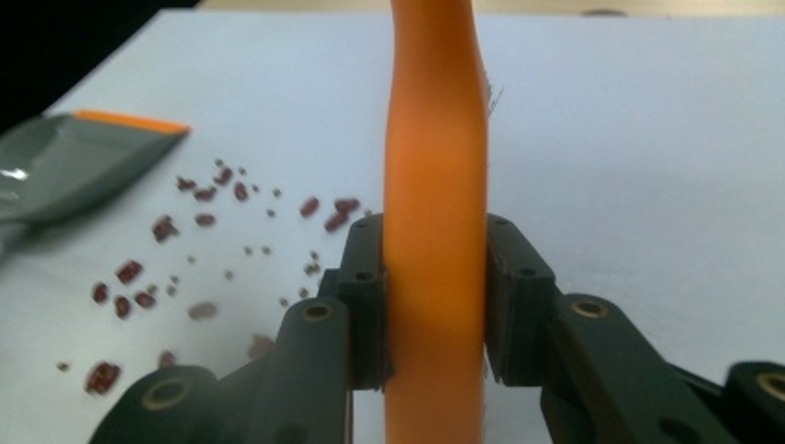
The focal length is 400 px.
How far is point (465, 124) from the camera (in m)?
0.079
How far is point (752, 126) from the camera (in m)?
0.224
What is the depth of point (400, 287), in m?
0.082
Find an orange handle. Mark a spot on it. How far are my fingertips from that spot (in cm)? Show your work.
Where the fingertips would meet: pixel (423, 244), depth: about 11.2 cm
Orange handle: pixel (437, 121), depth: about 7.8 cm
Ahead = object depth - fingertip depth = 7.8 - 11.2 = -3.4 cm
Right of the fingertips: about 0.0 cm
Down from the fingertips: about -2.6 cm
Total distance = sqrt(ahead^2 + right^2 + down^2) = sqrt((-3.4)^2 + 0.0^2 + (-2.6)^2) = 4.3 cm
